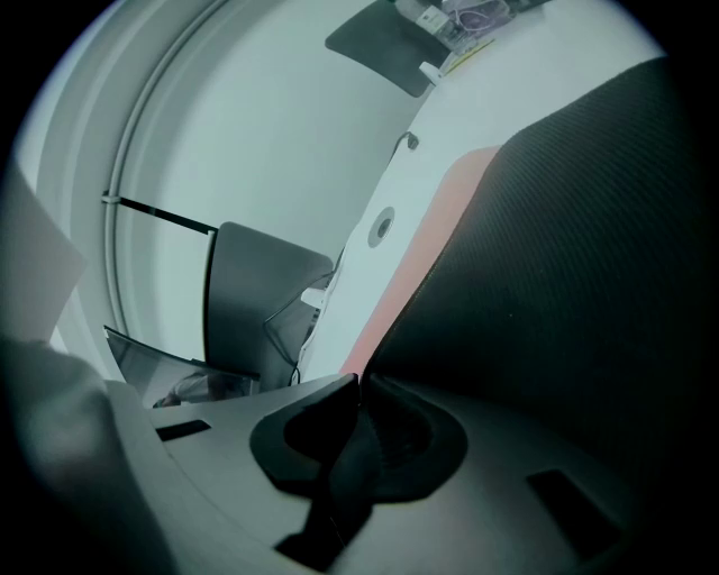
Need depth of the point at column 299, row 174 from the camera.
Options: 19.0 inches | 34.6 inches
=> 19.0 inches
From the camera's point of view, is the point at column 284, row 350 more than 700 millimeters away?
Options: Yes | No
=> No
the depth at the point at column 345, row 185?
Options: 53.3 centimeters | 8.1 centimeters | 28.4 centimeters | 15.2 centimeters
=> 53.3 centimeters
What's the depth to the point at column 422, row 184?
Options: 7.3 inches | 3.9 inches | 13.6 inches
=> 7.3 inches
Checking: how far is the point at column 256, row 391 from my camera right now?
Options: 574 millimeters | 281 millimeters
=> 281 millimeters
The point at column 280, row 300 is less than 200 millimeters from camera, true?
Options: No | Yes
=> No
